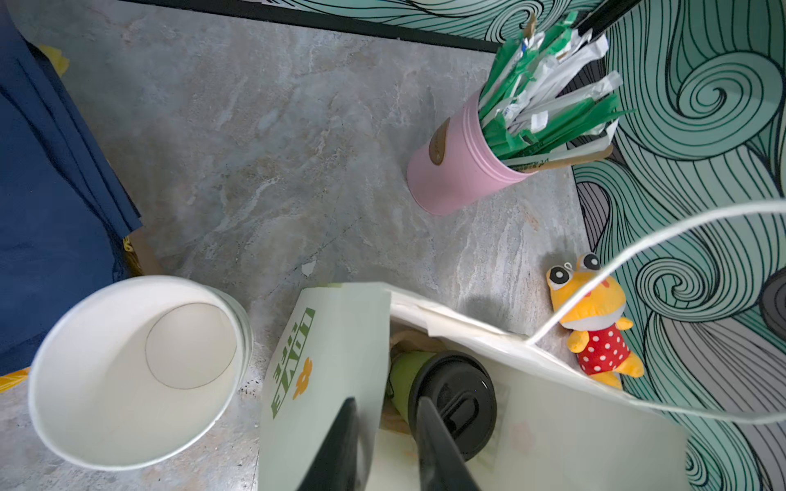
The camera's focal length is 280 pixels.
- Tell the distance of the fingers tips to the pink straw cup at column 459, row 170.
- That's about 27.5 centimeters.
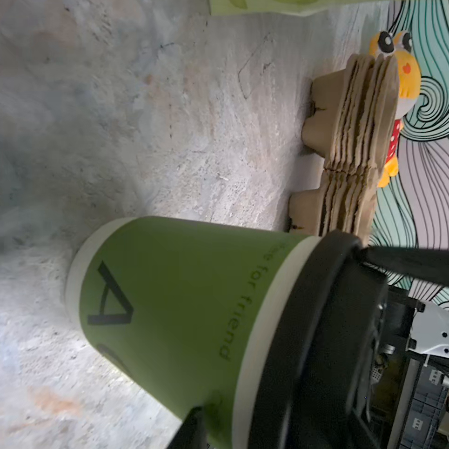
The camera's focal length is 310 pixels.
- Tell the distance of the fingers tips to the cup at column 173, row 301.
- That's about 4.4 centimeters.
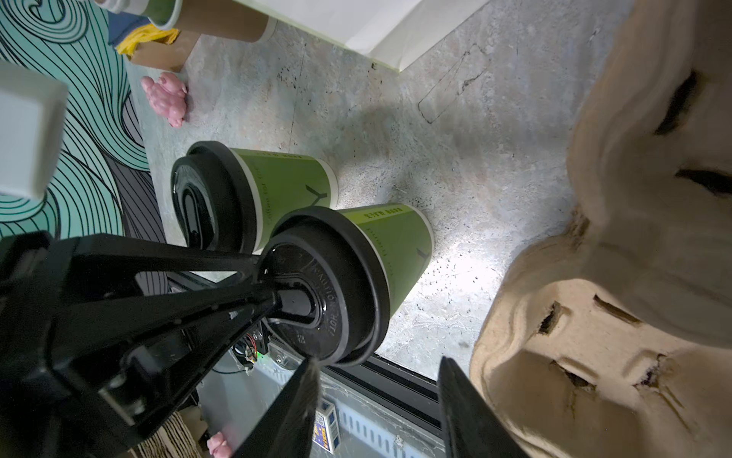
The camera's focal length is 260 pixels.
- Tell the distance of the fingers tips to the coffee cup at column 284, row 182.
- That's about 15.8 centimeters.
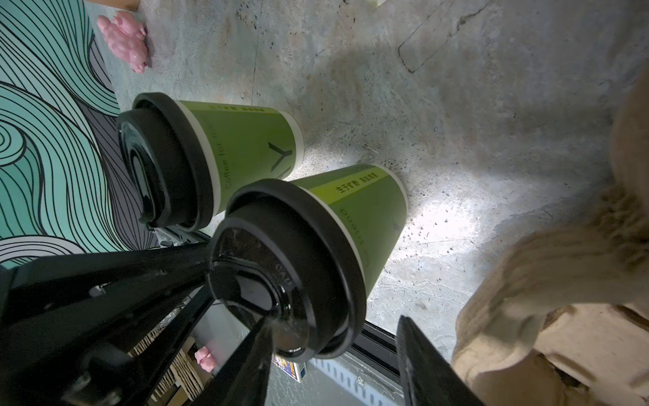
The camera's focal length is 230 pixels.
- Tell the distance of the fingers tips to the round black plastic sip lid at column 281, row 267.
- That's about 3.2 centimeters.
